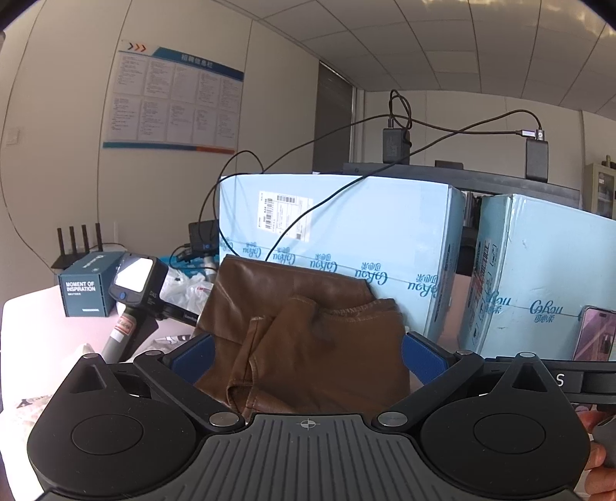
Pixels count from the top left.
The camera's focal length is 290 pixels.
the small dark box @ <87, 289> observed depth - 44 cm
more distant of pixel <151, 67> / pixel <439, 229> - pixel <151, 67>
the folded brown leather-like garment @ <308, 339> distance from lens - 32 cm
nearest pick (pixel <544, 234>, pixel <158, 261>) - pixel <544, 234>
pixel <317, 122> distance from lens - 304 cm
